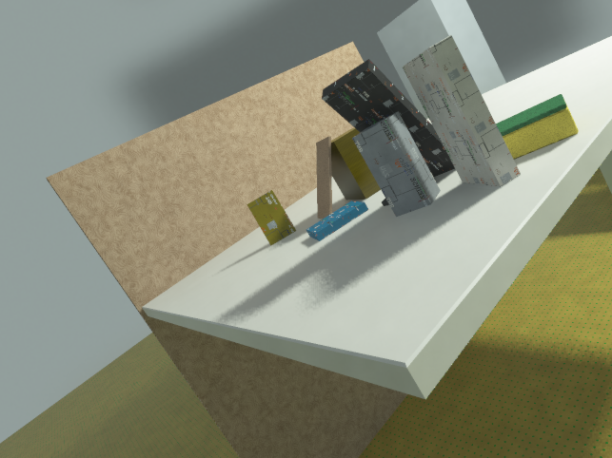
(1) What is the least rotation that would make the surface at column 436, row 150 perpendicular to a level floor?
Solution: 35 degrees.
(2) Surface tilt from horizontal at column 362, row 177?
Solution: 90 degrees.
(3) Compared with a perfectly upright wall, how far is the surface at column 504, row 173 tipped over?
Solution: 0 degrees.
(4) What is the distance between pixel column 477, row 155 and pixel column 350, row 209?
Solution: 27.7 cm.
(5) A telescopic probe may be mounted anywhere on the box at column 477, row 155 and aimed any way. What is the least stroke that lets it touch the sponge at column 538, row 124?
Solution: 0.7 cm.
